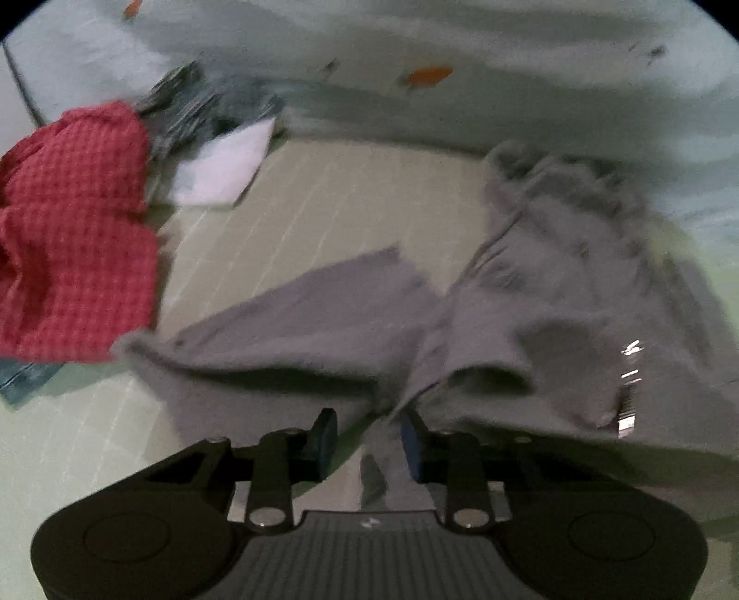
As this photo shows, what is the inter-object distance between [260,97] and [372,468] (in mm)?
461

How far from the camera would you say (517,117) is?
1.046ft

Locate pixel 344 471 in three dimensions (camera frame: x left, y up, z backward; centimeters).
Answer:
(1.3, -8.0, -19.8)

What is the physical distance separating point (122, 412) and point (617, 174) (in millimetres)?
599

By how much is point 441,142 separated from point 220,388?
396mm

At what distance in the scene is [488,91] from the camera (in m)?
0.301

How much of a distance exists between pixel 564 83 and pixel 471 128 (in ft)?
0.443

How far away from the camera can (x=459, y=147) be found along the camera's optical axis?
15.33 inches

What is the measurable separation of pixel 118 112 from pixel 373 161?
318 millimetres

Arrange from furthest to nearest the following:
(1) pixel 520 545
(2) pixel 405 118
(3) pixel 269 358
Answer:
(2) pixel 405 118 → (3) pixel 269 358 → (1) pixel 520 545

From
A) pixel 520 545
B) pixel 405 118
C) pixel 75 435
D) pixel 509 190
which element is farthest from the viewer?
pixel 405 118

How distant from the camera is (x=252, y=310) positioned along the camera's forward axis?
26.2 centimetres

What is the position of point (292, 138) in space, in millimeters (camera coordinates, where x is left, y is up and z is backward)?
(105, 280, -421)

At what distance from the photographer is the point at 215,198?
338mm

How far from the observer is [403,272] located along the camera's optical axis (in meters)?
0.281

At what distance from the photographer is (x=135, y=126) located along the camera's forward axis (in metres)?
0.257

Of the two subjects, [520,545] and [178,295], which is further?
[178,295]

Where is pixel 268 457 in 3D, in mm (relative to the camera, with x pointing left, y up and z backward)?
(26, -31, -85)

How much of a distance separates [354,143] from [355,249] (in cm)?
20.9

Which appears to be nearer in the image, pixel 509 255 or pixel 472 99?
pixel 509 255

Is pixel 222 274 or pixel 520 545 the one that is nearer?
pixel 520 545

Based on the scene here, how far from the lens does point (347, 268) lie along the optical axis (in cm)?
28.3

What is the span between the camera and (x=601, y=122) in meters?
0.280
